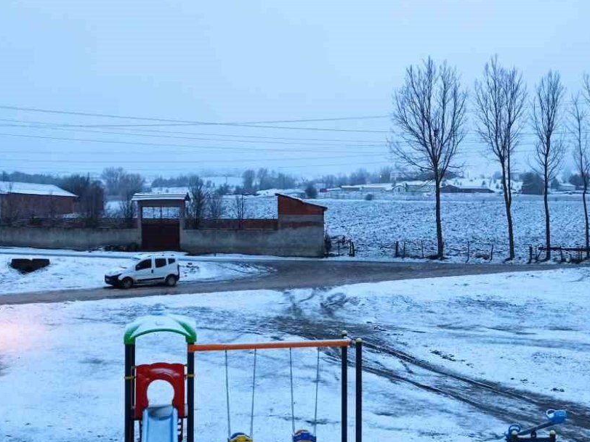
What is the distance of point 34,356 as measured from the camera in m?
15.5

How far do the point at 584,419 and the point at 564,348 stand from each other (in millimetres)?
6660

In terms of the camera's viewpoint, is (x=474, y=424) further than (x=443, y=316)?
No

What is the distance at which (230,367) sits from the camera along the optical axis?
14680mm

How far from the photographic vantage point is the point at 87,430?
997 cm

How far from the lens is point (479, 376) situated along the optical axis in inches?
564

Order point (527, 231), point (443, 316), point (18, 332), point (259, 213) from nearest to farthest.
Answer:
point (18, 332) < point (443, 316) < point (527, 231) < point (259, 213)

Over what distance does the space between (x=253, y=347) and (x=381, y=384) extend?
18.1ft

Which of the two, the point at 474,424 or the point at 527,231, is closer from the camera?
the point at 474,424

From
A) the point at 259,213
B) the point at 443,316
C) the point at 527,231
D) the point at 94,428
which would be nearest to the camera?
the point at 94,428

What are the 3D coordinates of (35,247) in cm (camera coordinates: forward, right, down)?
(4854, -1834, 192)

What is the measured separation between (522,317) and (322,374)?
11.3 metres

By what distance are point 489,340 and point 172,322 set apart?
40.2ft

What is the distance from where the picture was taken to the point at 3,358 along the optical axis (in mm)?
15384

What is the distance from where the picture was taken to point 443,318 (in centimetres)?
2300

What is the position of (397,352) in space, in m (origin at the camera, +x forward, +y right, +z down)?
(16.82, 2.59, 3.31)

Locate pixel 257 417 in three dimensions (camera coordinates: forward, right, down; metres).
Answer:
(10.72, -0.59, 3.14)

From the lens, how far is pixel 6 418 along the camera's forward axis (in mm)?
10565

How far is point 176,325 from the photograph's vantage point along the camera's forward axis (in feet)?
28.0

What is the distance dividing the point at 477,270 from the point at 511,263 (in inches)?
281

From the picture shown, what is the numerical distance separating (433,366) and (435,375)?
0.96 m

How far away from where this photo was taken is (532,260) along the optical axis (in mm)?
45679

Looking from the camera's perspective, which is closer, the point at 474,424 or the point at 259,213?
the point at 474,424
